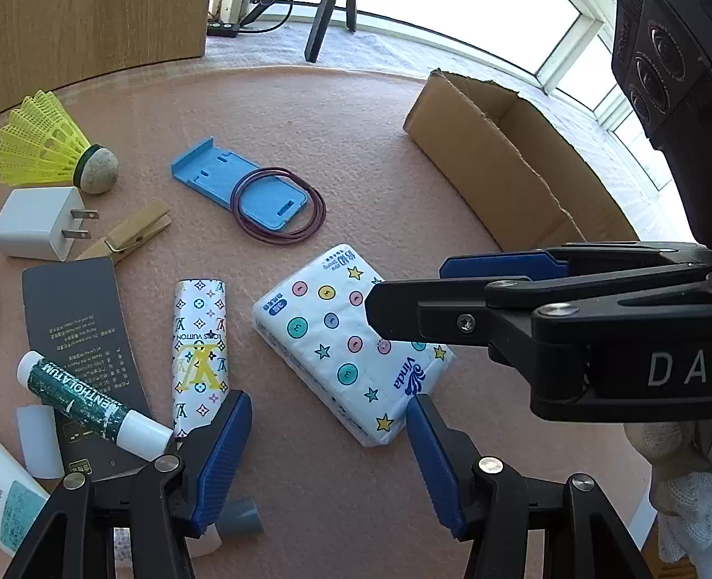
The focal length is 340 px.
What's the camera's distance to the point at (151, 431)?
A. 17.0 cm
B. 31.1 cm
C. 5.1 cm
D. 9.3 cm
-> D
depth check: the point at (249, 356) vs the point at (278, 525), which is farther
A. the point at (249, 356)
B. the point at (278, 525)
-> A
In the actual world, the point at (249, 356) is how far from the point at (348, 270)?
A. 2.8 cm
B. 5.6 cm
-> B
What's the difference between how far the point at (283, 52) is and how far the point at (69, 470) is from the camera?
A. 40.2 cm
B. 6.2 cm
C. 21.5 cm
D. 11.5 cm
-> C
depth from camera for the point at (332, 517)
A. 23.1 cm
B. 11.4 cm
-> B
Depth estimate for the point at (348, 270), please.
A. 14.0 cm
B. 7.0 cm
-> A
